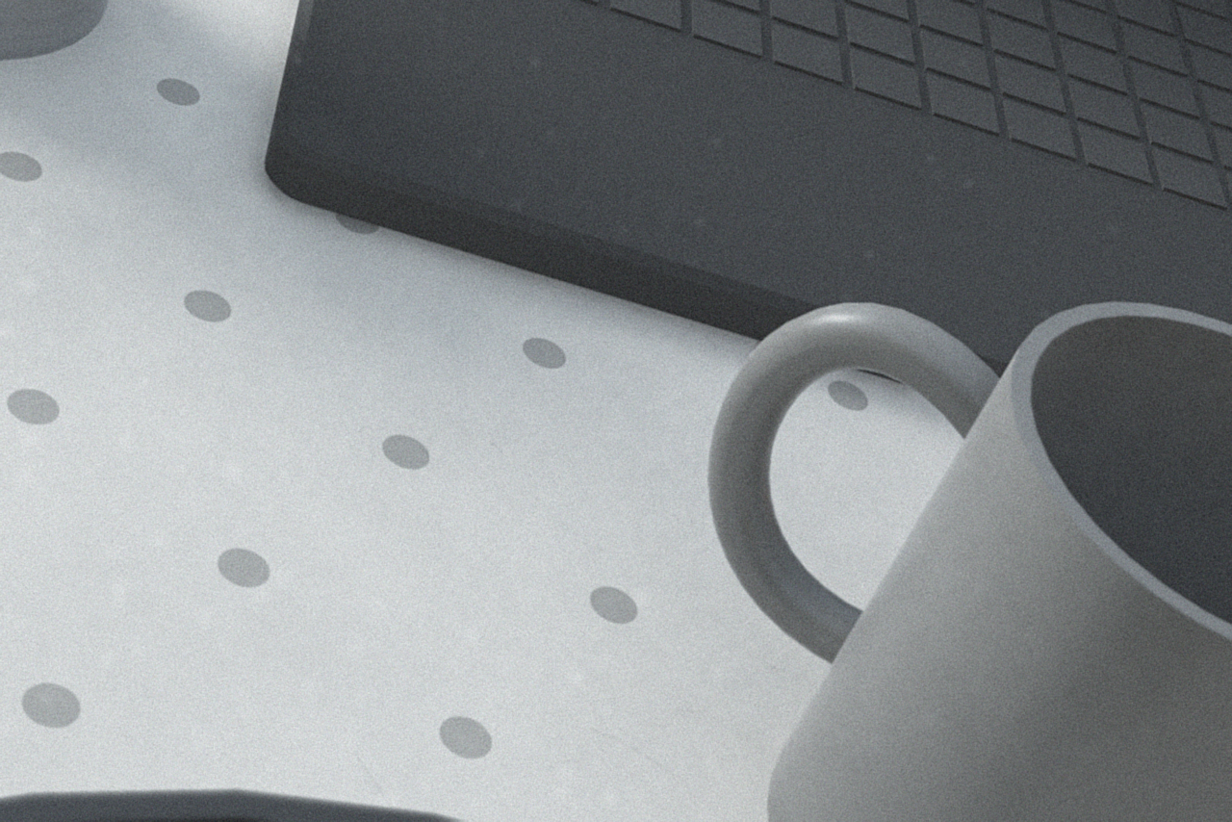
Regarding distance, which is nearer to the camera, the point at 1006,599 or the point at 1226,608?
the point at 1006,599

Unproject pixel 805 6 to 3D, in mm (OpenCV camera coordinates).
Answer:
(43, -92, 580)

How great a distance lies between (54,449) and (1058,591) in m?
0.164

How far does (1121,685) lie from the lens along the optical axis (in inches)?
13.27

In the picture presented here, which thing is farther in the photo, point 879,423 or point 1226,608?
point 879,423

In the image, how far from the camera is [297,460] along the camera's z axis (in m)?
0.425

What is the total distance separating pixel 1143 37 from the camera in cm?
63.1

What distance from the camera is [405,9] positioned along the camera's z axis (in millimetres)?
520

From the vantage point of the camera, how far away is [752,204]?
20.14 inches

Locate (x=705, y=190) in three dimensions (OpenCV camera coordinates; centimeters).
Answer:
(1.8, -4.4, 50.9)

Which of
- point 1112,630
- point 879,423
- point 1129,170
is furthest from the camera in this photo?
point 1129,170

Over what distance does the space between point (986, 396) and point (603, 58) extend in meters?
0.185

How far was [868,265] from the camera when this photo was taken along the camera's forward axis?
1.673ft

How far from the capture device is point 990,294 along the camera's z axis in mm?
518

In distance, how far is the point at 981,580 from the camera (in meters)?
0.350

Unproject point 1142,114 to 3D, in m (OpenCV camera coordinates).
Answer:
(0.124, -0.070, 0.602)

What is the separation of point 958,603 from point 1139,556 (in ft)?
0.220

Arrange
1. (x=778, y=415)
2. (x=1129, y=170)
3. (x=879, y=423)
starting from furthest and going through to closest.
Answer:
(x=1129, y=170) → (x=879, y=423) → (x=778, y=415)

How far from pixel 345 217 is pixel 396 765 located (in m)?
0.134

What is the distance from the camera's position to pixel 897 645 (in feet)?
1.210

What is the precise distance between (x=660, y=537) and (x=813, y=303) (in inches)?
2.83

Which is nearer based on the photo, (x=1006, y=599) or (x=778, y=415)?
(x=1006, y=599)

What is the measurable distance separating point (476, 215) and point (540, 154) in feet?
0.086
